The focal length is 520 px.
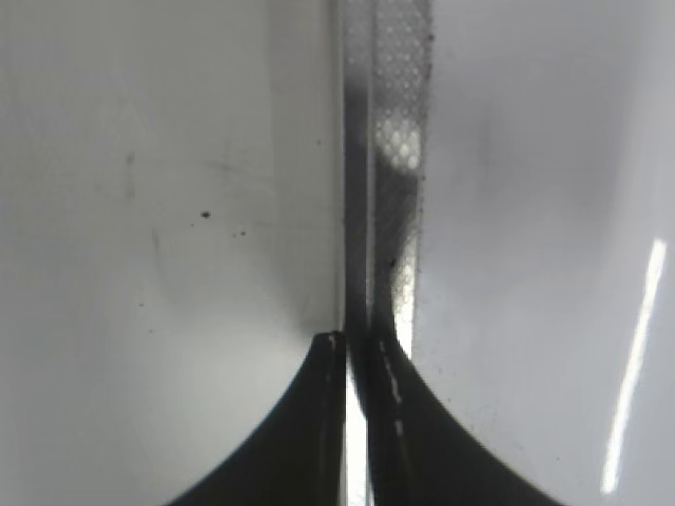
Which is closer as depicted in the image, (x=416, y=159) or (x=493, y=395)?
(x=416, y=159)

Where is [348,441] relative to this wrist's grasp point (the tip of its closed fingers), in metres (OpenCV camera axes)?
(0.000, 0.019, 0.017)

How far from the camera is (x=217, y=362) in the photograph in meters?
0.13

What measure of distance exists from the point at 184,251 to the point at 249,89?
40 millimetres

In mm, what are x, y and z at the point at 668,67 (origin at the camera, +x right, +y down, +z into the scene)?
(66, -34, 105)

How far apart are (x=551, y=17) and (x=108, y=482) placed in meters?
0.16

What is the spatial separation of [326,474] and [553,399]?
0.09 m

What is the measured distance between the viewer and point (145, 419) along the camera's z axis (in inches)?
5.33

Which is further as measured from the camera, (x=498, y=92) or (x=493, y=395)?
(x=493, y=395)

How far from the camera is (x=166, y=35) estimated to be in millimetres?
101

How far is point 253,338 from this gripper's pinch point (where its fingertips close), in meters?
0.03

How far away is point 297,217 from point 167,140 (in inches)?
1.25

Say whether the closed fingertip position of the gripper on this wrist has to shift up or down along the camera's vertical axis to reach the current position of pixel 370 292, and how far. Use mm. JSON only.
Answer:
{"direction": "up", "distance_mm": 22}

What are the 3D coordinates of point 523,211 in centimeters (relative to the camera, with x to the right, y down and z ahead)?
(4.1, -0.5, 11.4)

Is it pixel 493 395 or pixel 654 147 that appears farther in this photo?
pixel 493 395

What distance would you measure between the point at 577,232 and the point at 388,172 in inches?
1.78

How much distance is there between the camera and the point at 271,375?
133 mm

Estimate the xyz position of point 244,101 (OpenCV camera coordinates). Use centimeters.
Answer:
(-1.9, -2.7, 10.6)

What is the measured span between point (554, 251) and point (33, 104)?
0.12 metres

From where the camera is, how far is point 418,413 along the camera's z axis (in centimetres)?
8.5

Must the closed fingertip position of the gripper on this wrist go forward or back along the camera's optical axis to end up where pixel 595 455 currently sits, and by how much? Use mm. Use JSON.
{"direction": "forward", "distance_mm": 23}

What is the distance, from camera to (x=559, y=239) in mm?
117

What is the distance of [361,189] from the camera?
111 mm

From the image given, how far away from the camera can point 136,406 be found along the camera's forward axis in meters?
0.13

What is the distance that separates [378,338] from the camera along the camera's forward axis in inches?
4.88
